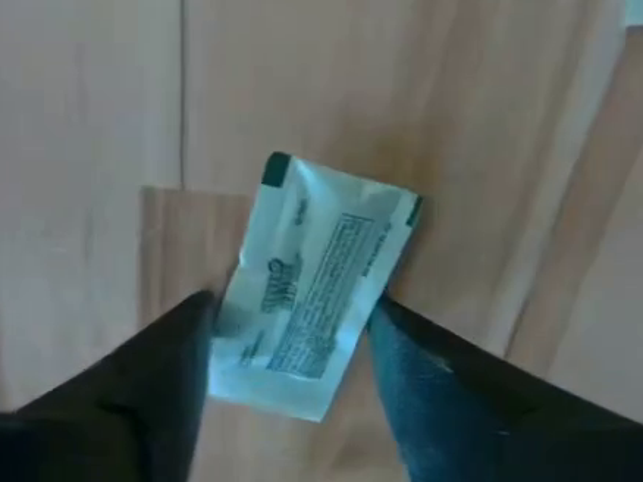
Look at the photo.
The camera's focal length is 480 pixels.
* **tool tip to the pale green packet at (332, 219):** 27 millimeters
